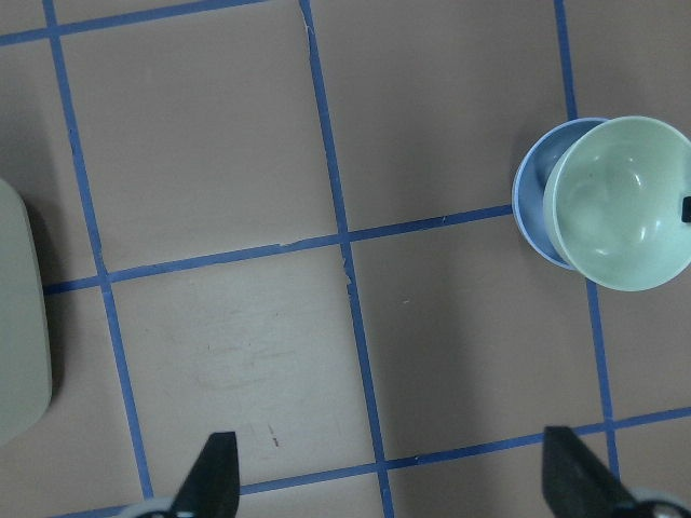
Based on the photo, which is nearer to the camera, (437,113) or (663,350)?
(437,113)

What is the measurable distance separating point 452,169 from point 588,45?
0.557 ft

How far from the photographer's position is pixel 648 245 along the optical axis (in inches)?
18.22

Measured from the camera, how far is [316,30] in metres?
0.465

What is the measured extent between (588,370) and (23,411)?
0.538 m

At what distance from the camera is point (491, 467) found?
0.534m

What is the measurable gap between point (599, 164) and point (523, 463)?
1.041ft

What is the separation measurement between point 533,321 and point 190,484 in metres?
0.455

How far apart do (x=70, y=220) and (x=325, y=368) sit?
287 millimetres

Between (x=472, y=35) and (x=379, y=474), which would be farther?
(x=379, y=474)

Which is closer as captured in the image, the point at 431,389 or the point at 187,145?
the point at 187,145

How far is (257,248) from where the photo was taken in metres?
0.495

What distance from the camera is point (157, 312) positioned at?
1.644 ft

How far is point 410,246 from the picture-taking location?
1.637 ft

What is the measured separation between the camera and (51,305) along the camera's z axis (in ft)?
1.634

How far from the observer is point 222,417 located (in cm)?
51.7

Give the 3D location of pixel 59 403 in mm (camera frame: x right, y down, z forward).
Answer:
(-301, 149, 514)

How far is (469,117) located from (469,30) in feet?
0.255

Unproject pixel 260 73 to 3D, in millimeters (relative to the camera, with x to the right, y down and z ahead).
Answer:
(-87, -171, 470)

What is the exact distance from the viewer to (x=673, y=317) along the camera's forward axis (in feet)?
1.704

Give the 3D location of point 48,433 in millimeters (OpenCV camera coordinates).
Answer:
(-316, 182, 519)
